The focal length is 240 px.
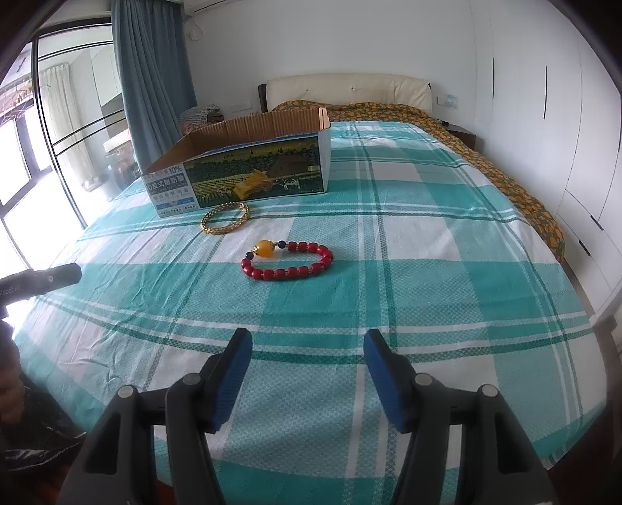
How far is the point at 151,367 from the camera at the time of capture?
0.501 feet

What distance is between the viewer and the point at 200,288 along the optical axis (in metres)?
0.211

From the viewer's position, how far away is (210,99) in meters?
2.058

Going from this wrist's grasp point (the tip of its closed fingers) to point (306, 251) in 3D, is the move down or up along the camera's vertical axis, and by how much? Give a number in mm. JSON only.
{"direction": "up", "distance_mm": 54}

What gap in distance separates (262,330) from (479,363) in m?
0.163

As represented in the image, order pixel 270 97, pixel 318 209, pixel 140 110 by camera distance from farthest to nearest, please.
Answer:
1. pixel 270 97
2. pixel 140 110
3. pixel 318 209

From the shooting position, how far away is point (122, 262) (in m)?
0.265

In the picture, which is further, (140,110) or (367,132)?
(140,110)

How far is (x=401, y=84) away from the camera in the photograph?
1.685 metres

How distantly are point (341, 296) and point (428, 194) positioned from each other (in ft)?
0.695

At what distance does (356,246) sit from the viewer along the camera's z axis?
0.744 feet

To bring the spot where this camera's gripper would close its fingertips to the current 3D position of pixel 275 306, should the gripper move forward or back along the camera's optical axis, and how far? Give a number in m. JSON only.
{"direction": "forward", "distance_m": 0.058}

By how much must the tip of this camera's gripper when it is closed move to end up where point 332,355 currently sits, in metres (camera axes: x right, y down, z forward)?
(0.016, 0.021, 0.023)

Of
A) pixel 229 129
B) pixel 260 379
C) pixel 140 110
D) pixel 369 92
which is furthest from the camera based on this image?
pixel 369 92

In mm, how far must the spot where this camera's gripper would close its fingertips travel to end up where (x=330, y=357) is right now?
34

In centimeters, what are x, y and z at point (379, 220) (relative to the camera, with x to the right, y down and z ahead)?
(8.1, -5.5, 25.5)

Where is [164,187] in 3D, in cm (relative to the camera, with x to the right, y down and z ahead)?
(-21.3, -12.3, 29.8)

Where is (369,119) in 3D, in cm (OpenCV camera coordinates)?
(55.1, -131.0, 174.2)

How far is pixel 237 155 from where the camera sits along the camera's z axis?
27.1 centimetres

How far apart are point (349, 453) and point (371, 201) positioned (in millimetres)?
269

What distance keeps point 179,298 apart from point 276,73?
264.1cm

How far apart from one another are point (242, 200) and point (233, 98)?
259.7 centimetres

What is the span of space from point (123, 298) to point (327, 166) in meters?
0.302

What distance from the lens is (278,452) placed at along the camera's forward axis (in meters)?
0.108

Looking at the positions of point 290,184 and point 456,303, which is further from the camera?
point 290,184

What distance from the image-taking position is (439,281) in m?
0.182

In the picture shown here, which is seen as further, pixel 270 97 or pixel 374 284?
pixel 270 97
